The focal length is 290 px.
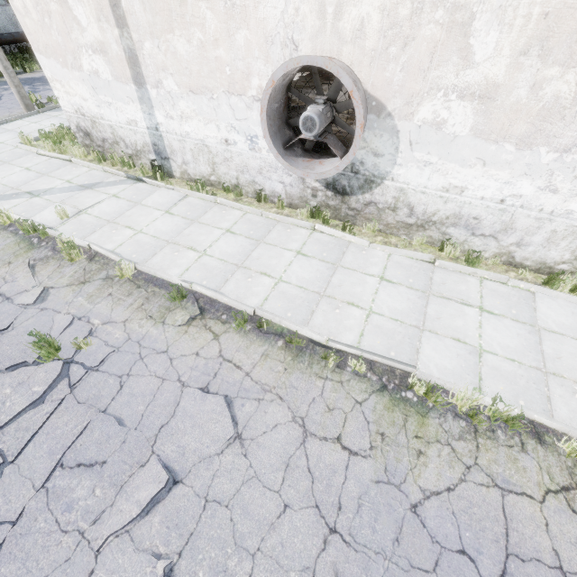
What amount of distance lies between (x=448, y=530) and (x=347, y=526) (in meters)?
1.20

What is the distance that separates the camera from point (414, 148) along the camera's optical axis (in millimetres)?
5906

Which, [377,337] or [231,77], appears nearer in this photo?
[377,337]

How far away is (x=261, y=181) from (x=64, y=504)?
7483 millimetres

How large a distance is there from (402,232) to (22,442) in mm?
8122

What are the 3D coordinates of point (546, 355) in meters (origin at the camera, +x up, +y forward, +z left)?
(-1.18, 5.08, -4.55)

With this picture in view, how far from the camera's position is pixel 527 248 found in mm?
6246

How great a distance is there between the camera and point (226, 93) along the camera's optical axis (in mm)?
6812

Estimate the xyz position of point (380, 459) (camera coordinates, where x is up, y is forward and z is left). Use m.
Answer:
(-2.34, 3.95, -1.25)

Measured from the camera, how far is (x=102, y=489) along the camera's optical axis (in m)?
3.65

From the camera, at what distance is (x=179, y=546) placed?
331cm

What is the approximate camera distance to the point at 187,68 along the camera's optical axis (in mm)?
6832

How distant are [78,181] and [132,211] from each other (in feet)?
9.37

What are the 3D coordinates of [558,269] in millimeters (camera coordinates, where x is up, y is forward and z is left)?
(420, 6258, -5857)

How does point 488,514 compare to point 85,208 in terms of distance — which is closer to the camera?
point 488,514

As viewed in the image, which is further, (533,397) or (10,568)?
(533,397)

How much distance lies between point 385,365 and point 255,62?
21.8ft

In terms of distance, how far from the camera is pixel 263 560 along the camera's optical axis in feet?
10.6

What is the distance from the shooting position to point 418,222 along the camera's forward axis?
6.89 metres

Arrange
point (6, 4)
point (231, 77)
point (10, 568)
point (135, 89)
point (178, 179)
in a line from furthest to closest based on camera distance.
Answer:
point (6, 4)
point (178, 179)
point (135, 89)
point (231, 77)
point (10, 568)

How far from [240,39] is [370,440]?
7.83 meters

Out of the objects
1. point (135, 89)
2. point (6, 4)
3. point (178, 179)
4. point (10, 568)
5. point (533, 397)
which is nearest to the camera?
point (10, 568)

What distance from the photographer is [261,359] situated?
496 centimetres
